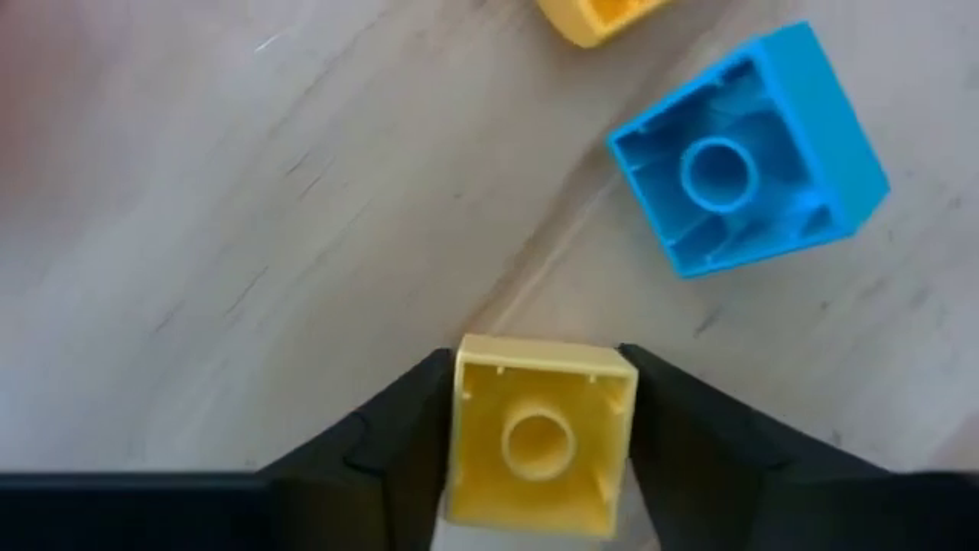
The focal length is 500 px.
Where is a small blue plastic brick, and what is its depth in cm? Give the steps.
Location: (750, 153)
Endpoints: (702, 74), (798, 250)
Size in pixels = sqrt((798 - 702)**2 + (250 - 74)**2) = 200 px
Actual size ~ 3.0 cm
Depth = focal length * actual size / size in pixels = 500 * 3.0 / 200 = 7.5 cm
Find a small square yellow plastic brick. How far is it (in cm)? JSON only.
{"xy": [539, 436], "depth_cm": 9.3}
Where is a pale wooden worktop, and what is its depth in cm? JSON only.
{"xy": [277, 230], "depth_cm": 10.2}
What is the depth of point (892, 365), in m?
0.104
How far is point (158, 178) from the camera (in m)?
0.101
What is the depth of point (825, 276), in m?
0.102
